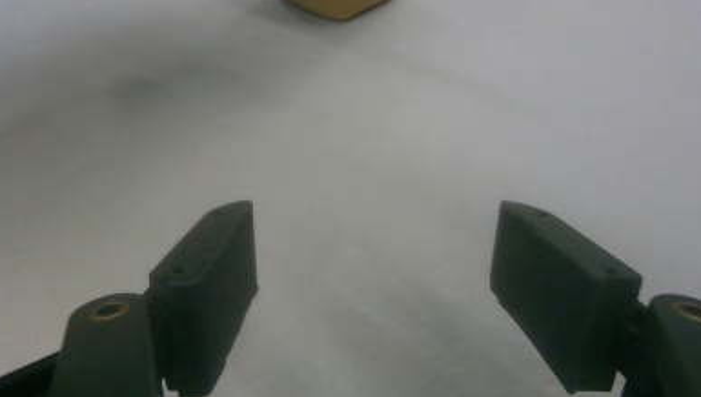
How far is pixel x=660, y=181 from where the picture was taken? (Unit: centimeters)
It's 15.4cm away.

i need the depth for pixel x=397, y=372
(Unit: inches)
It's roughly 4.5in from the lens.

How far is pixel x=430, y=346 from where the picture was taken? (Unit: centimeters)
Pixel x=430, y=346 sits about 12.0cm away.

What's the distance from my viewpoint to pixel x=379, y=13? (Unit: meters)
About 0.249m from the camera.

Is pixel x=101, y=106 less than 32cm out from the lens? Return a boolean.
True

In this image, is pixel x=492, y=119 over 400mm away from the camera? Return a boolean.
False

